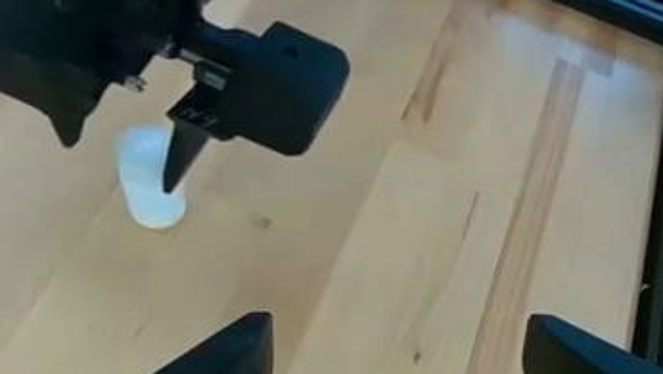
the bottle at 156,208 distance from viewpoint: 353mm
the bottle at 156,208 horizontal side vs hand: left
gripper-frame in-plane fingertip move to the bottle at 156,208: left 118mm, down 47mm
